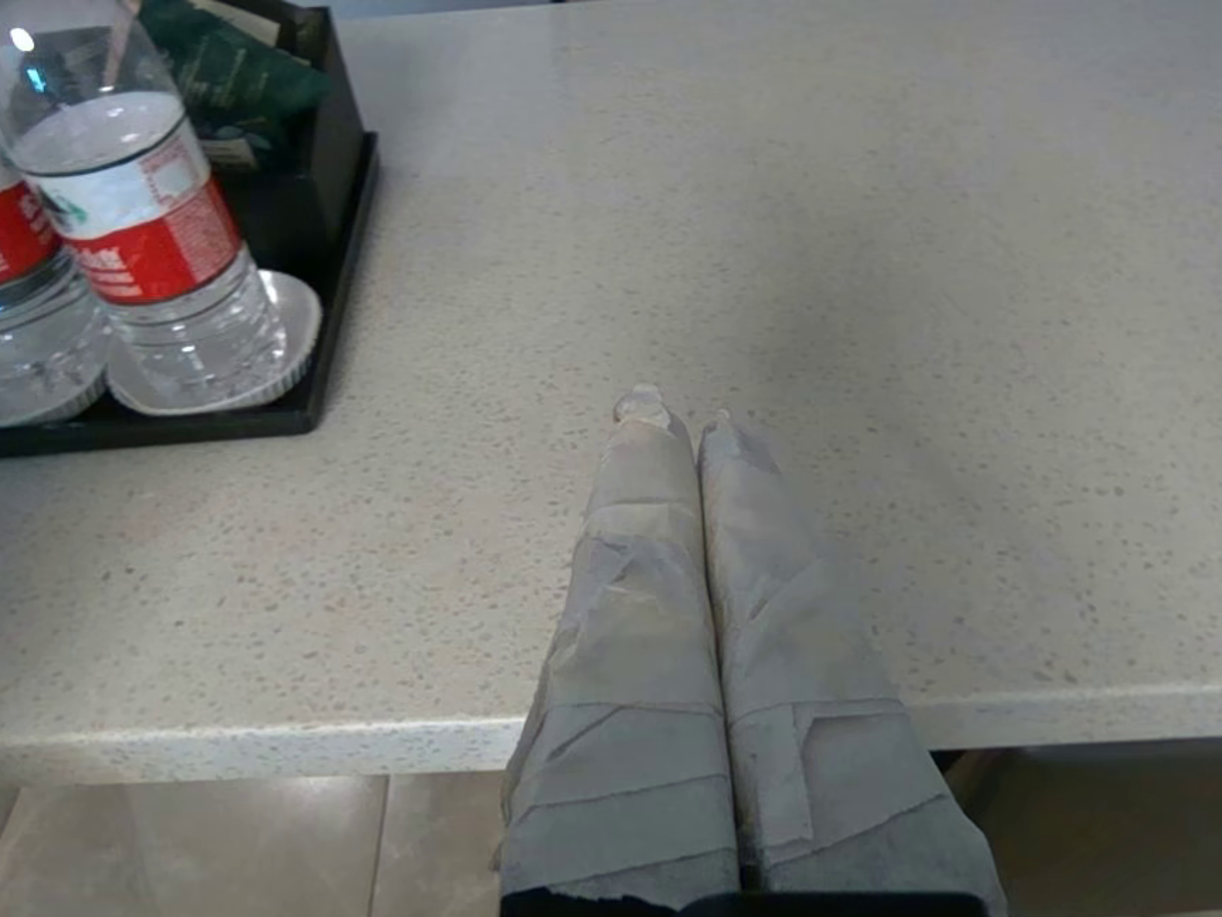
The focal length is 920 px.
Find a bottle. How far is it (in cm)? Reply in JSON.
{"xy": [75, 79], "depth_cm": 30.1}
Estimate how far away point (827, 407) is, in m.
0.36
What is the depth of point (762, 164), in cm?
46.8
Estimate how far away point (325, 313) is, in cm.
39.8
